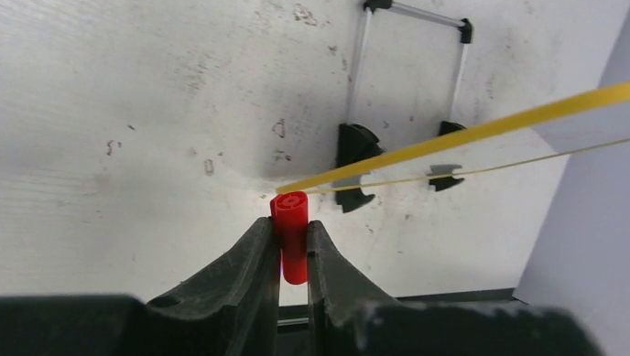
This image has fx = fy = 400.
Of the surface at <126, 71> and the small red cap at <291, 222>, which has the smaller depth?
The small red cap at <291, 222>.
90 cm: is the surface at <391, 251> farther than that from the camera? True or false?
False.
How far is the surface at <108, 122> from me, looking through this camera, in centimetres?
21.2 cm.
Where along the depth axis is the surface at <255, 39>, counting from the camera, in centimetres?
25.3 cm.
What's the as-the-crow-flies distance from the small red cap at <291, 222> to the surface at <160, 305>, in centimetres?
7.0 cm.
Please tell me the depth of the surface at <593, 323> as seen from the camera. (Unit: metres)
0.704 m.
